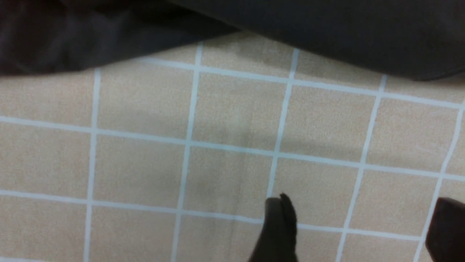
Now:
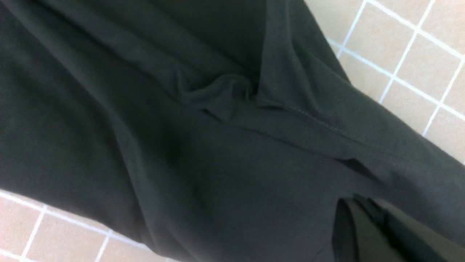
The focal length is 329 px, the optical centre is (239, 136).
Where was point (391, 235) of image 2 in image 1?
on the gripper
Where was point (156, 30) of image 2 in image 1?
out of view
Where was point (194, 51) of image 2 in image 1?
out of view
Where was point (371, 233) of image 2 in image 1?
on the gripper
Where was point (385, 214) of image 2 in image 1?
on the gripper
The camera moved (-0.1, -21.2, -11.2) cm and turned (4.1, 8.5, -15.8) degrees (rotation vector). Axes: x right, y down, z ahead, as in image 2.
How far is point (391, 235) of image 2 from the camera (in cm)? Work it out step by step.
Same point in image 1: it moves with the camera, so can't triangulate
Depth by eye ~ 8.8 cm
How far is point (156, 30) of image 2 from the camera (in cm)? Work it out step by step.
Same point in image 1: out of view, so can't triangulate
Depth by eye ~ 21.2 cm
